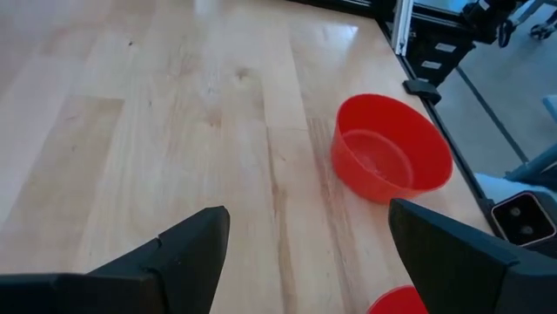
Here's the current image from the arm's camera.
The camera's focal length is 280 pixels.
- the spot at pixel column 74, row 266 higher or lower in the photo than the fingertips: lower
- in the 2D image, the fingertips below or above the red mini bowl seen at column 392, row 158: below
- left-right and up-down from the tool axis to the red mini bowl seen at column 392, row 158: 0.112 m to the right; 0.049 m down
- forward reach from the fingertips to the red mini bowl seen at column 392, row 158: 0.197 m
